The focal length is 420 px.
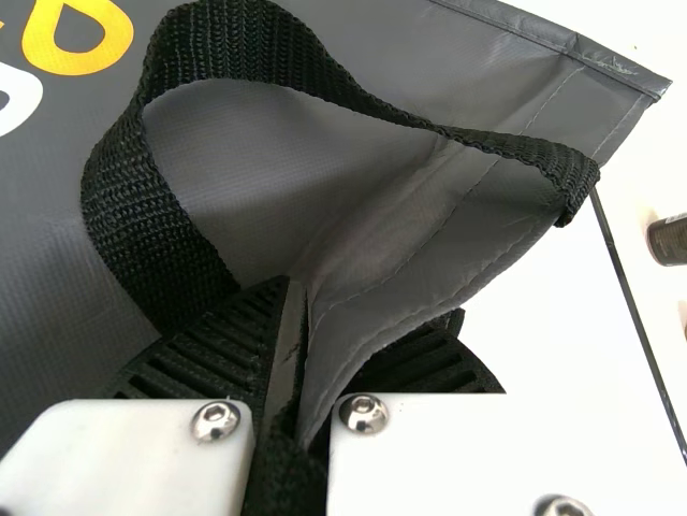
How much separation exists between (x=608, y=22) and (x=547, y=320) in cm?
48.7

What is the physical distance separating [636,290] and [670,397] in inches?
4.99

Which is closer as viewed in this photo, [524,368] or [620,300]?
[524,368]

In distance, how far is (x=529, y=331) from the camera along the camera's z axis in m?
0.410

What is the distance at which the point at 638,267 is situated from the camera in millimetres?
512

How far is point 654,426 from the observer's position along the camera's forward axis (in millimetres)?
459

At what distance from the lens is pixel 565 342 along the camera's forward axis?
429mm

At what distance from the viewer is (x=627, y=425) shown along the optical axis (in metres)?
0.440

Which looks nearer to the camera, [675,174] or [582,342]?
[582,342]

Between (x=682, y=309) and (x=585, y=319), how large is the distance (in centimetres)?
19.0

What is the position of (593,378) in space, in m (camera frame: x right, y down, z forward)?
(0.262, 0.134, 0.435)

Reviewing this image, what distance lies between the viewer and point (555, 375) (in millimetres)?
412

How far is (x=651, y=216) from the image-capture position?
0.547 meters

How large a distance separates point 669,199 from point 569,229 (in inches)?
9.12

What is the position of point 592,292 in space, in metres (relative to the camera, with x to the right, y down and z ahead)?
(0.277, 0.046, 0.464)

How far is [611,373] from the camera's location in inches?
17.68

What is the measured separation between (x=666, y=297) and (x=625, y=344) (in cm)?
11.4

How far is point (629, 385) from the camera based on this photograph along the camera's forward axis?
458 millimetres

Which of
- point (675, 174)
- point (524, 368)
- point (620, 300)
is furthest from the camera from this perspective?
point (675, 174)

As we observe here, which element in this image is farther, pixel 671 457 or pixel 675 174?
pixel 675 174

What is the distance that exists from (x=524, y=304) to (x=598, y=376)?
12.2 cm

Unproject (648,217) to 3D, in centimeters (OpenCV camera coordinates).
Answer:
(40.2, -4.4, 54.6)

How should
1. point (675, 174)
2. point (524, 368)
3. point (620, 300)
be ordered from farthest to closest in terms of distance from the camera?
point (675, 174) > point (620, 300) > point (524, 368)
